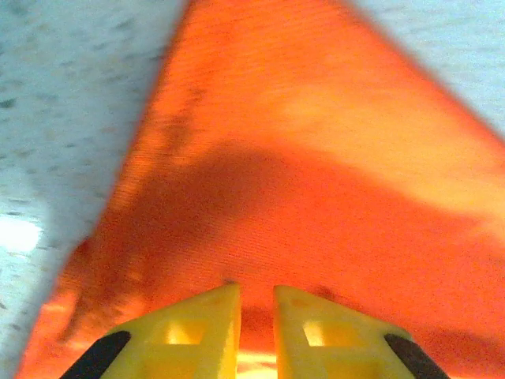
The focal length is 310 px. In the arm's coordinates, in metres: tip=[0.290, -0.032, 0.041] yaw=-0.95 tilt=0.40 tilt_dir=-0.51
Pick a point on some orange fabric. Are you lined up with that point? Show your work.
Orange fabric: pixel (298, 158)
Where the gripper would land: (226, 249)
Offset right in the picture ~ 0.030 m
Offset up in the picture ~ 0.035 m
Picture right, in the arm's axes = (cos(yaw), sin(yaw)) = (cos(-0.95), sin(-0.95)) = (0.582, -0.813)
Picture up, in the arm's axes = (-sin(yaw), cos(yaw)) = (0.813, 0.582)
Move = offset right * picture right + offset up * picture up = 0.030 * (0.582, -0.813) + 0.035 * (0.813, 0.582) = (0.046, -0.004) m
Goal = tip + move = (0.290, -0.032) + (0.046, -0.004) = (0.336, -0.036) m
Distance to move = sqrt(0.046**2 + (-0.004)**2) = 0.046 m
Lined up (within 0.02 m)? 0.046 >= 0.02, so no
